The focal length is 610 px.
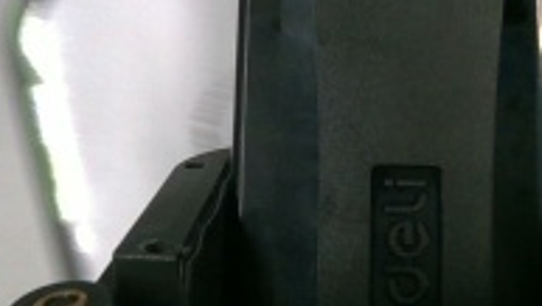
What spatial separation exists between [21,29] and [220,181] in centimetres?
6.2

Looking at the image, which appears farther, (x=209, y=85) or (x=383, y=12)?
(x=209, y=85)

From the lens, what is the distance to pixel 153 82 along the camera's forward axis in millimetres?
117

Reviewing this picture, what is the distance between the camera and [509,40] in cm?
7.6

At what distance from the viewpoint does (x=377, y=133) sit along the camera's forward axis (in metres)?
0.076

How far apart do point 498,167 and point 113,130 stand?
0.071m

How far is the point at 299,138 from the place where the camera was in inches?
3.04

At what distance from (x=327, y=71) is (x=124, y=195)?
0.174 ft

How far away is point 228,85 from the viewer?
0.116 metres

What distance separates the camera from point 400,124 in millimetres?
76

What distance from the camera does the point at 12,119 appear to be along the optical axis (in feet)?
0.392

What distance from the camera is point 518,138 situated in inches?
2.94

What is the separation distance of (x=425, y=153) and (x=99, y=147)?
0.065 m

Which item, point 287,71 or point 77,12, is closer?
point 287,71

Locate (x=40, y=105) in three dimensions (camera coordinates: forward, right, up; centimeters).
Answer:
(11.7, -4.2, 0.9)

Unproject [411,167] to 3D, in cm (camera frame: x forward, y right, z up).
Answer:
(7.5, 1.8, -0.2)

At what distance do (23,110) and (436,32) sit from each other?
0.262ft

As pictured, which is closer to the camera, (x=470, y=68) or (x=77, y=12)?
(x=470, y=68)

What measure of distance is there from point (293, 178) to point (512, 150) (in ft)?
0.091

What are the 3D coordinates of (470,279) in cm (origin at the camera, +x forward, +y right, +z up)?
(7.2, 2.4, -1.5)

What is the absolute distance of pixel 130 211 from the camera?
114mm
